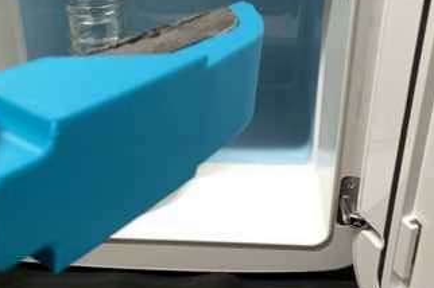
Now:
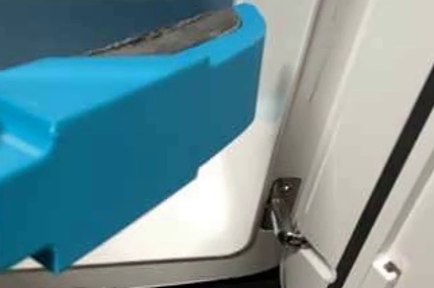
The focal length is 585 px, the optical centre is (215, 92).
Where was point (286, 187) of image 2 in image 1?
[351, 186]
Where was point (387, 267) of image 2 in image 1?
[412, 221]
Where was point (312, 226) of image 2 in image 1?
[366, 208]
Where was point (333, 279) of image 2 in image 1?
[383, 246]
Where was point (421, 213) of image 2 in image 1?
[425, 174]
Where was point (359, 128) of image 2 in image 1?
[383, 122]
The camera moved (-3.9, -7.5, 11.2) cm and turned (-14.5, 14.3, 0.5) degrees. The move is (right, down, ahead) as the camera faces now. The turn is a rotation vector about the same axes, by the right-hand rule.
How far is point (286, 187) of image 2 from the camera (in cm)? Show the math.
Match in image 1: (351, 186)
Lens distortion: small
With the camera's turn undone = (351, 186) rotated by (14.5, -14.3, -0.5) degrees = (202, 35)
Parallax in y = 35 - 187 = -152 px
Pixels from centre = 35 - 92 = -57 px
Depth = (focal length · move down - pixels from centre · move ahead) / parallax = (585 · (-7.5) - (-57) · 11.2) / (-152) = (-4387.5 - (-638.4)) / (-152) = -3749.1 / (-152) = 24.7 cm
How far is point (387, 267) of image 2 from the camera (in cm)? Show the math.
Match in image 1: (412, 221)
Lens distortion: small
With the camera's turn undone = (412, 221) rotated by (14.5, -14.3, -0.5) degrees = (256, 67)
Parallax in y = 67 - 267 = -200 px
Pixels from centre = 67 - 92 = -25 px
Depth = (focal length · move down - pixels from centre · move ahead) / parallax = (585 · (-7.5) - (-25) · 11.2) / (-200) = (-4387.5 - (-280)) / (-200) = -4107.5 / (-200) = 20.5 cm
